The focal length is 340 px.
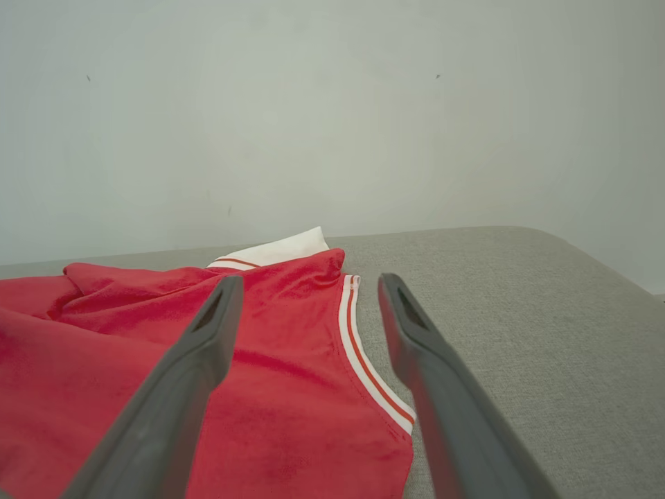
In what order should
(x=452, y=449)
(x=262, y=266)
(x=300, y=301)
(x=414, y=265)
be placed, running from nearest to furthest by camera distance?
1. (x=452, y=449)
2. (x=300, y=301)
3. (x=262, y=266)
4. (x=414, y=265)

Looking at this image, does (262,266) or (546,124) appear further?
(546,124)

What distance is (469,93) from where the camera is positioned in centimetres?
58.5

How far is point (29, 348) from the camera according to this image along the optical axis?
9.30 inches

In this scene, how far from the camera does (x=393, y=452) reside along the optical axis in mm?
185

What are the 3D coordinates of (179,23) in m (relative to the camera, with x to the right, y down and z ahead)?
(-0.233, -0.344, 0.528)

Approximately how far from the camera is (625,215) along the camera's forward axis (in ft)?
2.204

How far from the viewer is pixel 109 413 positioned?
199mm

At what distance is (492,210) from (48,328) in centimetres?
68.0

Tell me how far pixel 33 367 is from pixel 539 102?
29.57 inches

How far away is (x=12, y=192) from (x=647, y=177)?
1.187 m

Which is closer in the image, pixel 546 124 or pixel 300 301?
pixel 300 301

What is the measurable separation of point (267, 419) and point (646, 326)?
319mm

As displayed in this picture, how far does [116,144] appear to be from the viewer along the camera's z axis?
1.917 ft

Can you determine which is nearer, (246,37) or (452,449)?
(452,449)

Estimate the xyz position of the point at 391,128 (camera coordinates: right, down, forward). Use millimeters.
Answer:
(101, -206, 600)

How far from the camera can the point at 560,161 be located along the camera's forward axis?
630 millimetres

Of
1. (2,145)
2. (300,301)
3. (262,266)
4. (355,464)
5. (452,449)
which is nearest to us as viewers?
(452,449)

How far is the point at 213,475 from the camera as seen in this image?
174 millimetres

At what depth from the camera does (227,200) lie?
631mm

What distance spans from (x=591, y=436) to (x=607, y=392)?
0.043 metres

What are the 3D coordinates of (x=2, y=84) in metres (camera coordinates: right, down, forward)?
(-0.543, -0.274, 0.539)

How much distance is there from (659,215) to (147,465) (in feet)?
3.045
